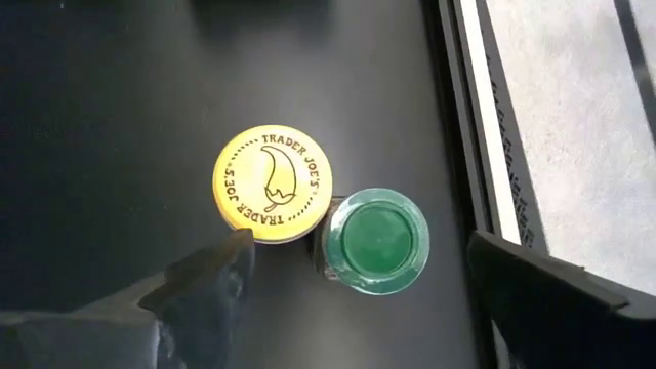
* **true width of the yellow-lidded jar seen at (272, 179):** 2 inches
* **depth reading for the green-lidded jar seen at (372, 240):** 5 inches
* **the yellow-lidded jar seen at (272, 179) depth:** 5 inches
